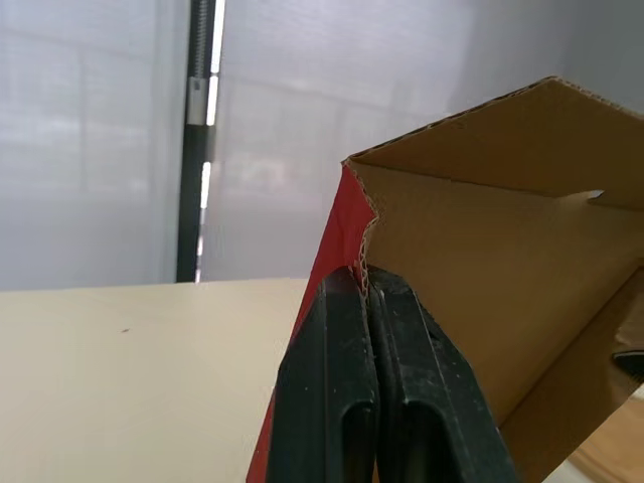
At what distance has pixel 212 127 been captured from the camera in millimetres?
672

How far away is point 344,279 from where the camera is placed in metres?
0.081

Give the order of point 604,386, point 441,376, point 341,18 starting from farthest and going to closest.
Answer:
point 341,18 > point 604,386 > point 441,376

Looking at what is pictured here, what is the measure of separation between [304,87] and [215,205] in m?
0.270

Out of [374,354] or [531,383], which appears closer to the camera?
[374,354]

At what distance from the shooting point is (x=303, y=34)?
0.703 meters

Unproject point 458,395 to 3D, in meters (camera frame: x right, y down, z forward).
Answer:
(0.020, 0.023, 0.059)

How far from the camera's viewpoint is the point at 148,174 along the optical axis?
2.149 ft

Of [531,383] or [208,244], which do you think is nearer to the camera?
[531,383]

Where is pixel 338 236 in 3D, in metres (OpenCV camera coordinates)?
(0.003, -0.001, 0.098)

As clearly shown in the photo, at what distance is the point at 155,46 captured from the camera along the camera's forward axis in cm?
59.9

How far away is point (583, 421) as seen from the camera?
0.220 metres

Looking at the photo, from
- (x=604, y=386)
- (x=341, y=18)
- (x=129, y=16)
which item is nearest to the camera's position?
(x=604, y=386)

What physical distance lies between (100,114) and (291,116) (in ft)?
1.021

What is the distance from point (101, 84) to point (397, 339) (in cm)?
66.9

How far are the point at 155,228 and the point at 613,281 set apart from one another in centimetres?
65.5

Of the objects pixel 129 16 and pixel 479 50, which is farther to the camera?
pixel 479 50

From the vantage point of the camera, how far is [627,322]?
0.698 feet

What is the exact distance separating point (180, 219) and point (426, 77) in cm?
56.2

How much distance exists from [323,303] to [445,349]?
2.2cm

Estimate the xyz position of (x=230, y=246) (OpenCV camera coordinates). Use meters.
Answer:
(-0.176, 0.006, 0.749)

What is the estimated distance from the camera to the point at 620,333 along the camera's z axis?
0.213 meters

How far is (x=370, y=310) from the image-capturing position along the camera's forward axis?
74 millimetres
